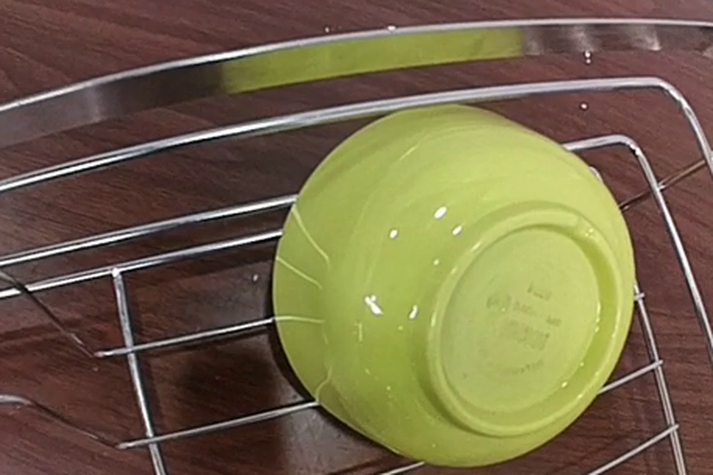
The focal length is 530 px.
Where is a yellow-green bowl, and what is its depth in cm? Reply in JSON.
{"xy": [455, 267], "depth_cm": 11.5}
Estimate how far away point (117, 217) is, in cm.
19.4
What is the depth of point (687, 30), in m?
0.131
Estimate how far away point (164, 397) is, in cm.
17.7
